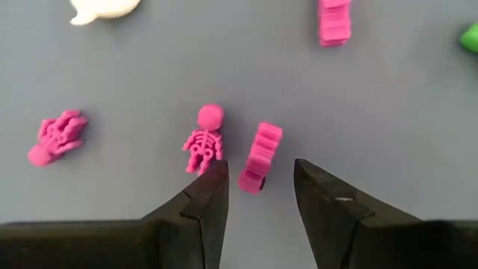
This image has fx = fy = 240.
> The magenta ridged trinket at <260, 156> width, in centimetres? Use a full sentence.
The span of the magenta ridged trinket at <260, 156> from edge to edge is 1.0 cm.
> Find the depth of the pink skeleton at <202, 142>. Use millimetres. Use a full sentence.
The estimated depth of the pink skeleton at <202, 142> from the camera is 115 mm.
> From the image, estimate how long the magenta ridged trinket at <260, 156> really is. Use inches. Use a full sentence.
Tip to tip, the magenta ridged trinket at <260, 156> measures about 1.3 in.
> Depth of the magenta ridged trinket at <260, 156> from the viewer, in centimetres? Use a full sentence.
The estimated depth of the magenta ridged trinket at <260, 156> from the camera is 10.7 cm.
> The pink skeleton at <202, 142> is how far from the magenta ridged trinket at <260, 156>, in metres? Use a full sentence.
The actual distance between the magenta ridged trinket at <260, 156> and the pink skeleton at <202, 142> is close to 0.028 m.
